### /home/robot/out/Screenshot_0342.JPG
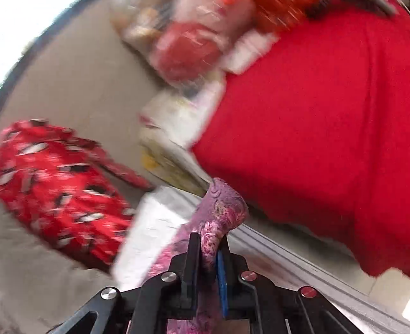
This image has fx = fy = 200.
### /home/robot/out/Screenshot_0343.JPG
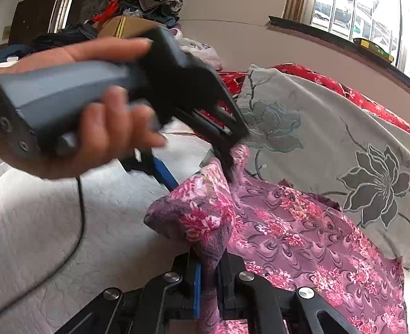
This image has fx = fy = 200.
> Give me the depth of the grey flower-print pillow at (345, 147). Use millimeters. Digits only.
301
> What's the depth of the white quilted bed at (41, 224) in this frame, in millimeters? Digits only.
186
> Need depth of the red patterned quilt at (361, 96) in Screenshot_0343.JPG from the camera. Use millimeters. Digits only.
340
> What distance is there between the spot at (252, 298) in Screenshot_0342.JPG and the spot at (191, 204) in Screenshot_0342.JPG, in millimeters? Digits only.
177
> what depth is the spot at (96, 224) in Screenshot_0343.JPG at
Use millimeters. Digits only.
219
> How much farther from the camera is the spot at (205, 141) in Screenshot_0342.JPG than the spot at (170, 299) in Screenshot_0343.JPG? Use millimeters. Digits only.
236
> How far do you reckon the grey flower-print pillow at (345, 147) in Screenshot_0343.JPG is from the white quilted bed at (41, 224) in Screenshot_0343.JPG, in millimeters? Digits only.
510
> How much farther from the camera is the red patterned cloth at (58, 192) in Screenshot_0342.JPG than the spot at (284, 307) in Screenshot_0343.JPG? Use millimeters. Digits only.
212
